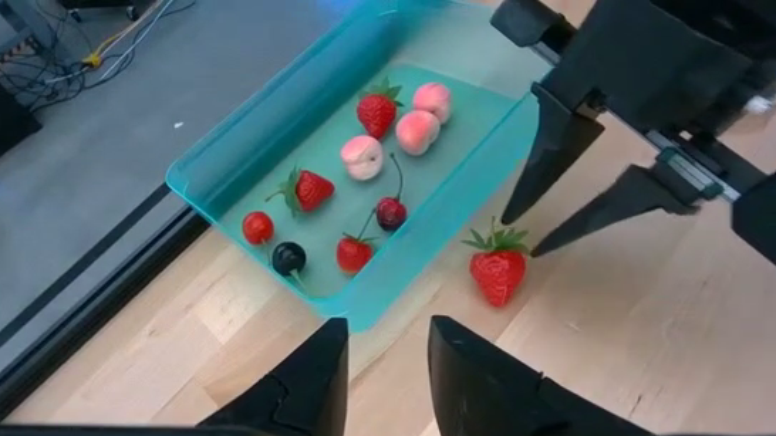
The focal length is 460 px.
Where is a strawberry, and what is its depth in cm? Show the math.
Position in the image: (496, 263)
Edges: (480, 290), (505, 230)
Span in pixels = sqrt((505 - 480)^2 + (290 - 230)^2) = 65 px
Actual span ≈ 4.1 cm
Depth = focal length * actual span / span in pixels = 460 * 4.1 / 65 = 29.0 cm
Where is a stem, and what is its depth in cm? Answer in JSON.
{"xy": [392, 154], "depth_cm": 37.6}
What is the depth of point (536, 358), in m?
0.262
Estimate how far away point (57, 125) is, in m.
2.286
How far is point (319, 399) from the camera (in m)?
0.068
